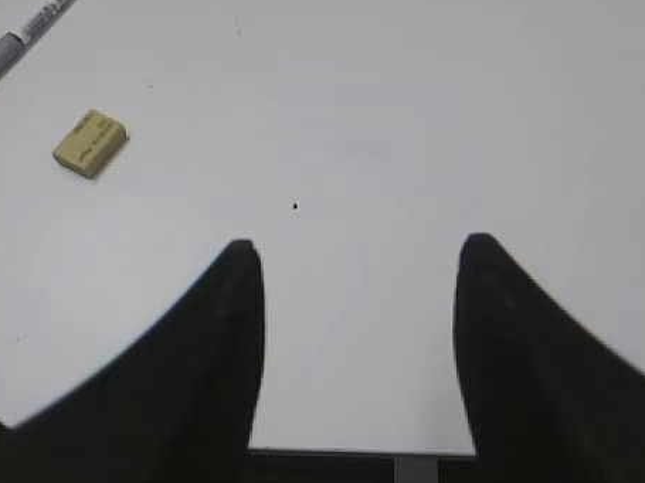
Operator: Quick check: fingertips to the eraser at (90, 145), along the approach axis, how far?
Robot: 0.224 m
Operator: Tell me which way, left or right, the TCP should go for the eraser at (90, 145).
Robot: Left
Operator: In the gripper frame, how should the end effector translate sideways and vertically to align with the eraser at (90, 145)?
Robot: Left 0.134 m, then down 0.071 m
